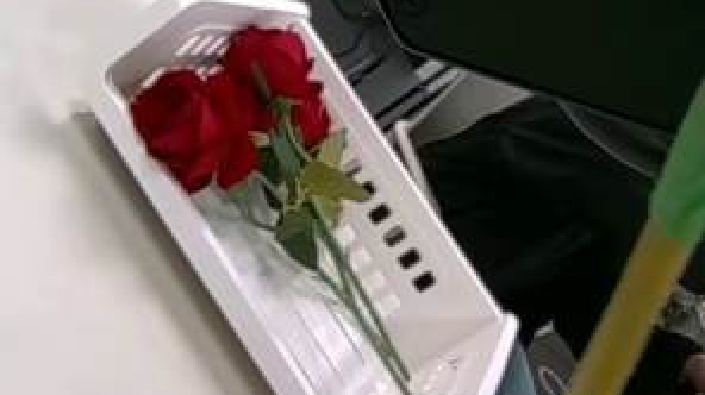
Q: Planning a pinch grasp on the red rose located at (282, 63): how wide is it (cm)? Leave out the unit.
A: 7.2
